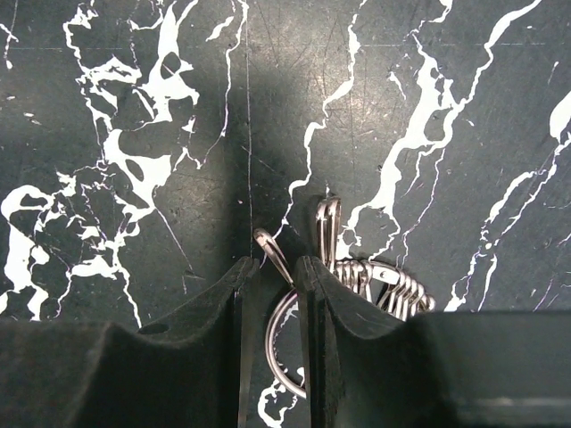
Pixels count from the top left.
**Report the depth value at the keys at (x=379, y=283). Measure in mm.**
Approximately 163 millimeters.

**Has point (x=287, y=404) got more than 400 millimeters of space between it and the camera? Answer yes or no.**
No.

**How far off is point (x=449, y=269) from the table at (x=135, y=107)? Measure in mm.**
Approximately 153 millimeters.

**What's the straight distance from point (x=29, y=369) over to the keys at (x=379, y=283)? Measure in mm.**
Approximately 149 millimeters.

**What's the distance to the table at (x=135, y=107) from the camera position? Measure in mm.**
Approximately 134 millimeters.

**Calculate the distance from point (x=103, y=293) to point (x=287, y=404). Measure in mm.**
Approximately 109 millimeters.

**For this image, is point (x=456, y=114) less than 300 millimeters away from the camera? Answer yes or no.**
Yes.

